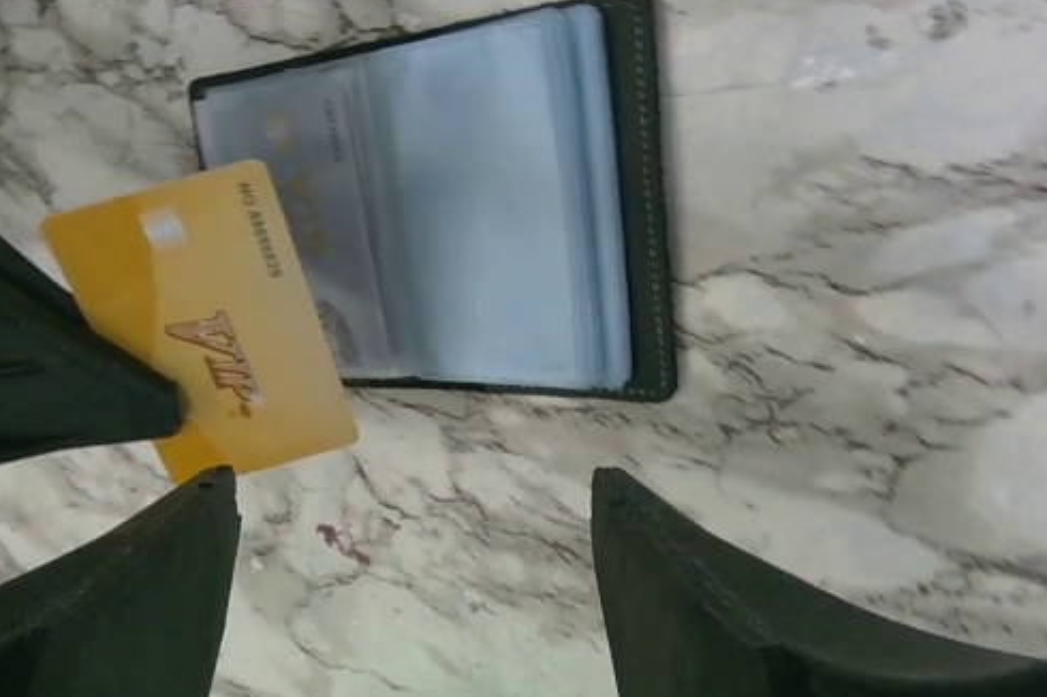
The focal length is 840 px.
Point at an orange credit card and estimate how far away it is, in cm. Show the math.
Location: (184, 272)
Edges: (151, 189), (249, 472)
Size in the image = sqrt((249 - 151)**2 + (472 - 189)**2) = 299 px
Physical size ~ 7.6 cm
Depth = focal length * physical size / size in the image = 840 * 7.6 / 299 = 21.4 cm
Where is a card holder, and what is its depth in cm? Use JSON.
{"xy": [392, 334], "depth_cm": 25.9}
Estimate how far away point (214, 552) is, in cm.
13.2
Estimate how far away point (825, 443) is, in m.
0.212
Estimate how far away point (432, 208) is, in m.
0.235
